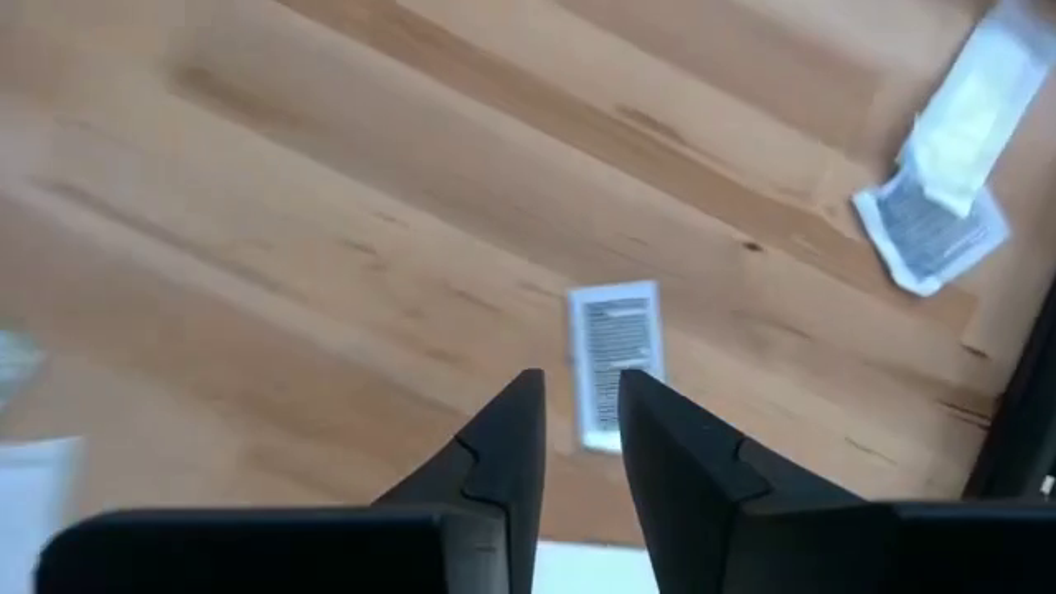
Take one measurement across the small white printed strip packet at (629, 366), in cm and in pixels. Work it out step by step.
Real size ~ 3.5 cm
Opposite edges: (573, 370), (663, 364)
Size in pixels = sqrt((663 - 573)**2 + (370 - 364)**2) = 90 px
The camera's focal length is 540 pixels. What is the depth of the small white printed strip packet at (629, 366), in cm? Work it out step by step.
Distance from the camera = focal length * real size / size in pixels = 540 * 3.5 / 90 = 21.0 cm
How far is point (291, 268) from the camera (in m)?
0.184
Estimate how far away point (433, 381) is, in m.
0.191
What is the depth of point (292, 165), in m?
0.183
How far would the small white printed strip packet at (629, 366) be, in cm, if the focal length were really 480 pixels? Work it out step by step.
Distance from the camera = focal length * real size / size in pixels = 480 * 3.5 / 90 = 18.7 cm
